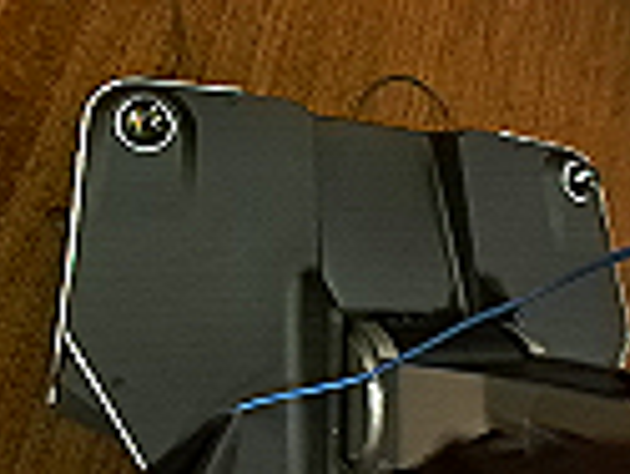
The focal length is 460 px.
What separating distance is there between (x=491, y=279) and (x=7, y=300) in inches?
24.75

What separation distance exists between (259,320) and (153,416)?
11.5 cm

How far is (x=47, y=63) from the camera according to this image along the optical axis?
668 mm

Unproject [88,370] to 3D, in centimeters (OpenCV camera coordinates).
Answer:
(-18.3, 10.8, 36.5)

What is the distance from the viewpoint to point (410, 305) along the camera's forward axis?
0.506 metres

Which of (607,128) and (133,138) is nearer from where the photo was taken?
(133,138)

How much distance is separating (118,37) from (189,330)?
535mm

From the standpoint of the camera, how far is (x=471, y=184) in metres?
0.555

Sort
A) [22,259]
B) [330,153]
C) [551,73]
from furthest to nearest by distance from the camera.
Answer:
[551,73] > [22,259] > [330,153]

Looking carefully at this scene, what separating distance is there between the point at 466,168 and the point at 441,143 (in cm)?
5.2

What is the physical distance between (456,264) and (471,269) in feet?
0.065

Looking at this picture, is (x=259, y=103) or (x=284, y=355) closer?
(x=284, y=355)

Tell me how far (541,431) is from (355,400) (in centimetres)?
15.9

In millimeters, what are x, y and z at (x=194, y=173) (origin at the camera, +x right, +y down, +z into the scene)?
(-115, -60, 432)

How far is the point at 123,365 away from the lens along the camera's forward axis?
372mm

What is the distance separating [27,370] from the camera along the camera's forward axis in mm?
615

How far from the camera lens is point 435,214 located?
0.565 meters

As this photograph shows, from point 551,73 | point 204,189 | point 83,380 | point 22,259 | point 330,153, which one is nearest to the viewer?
point 83,380

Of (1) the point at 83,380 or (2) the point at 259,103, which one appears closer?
(1) the point at 83,380

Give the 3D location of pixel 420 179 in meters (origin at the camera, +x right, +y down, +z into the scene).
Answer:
(0.132, -0.072, 0.573)

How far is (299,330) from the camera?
413 mm

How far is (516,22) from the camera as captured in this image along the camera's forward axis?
3.309 feet

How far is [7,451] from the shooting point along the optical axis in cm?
59.8
